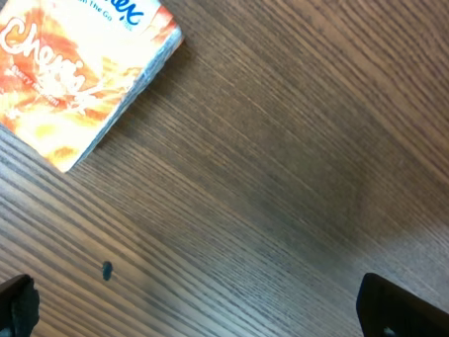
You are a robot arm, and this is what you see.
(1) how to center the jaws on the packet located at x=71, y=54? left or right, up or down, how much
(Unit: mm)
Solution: Left: 45 mm, up: 62 mm.
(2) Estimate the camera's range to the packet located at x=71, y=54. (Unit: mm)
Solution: Roughly 116 mm.
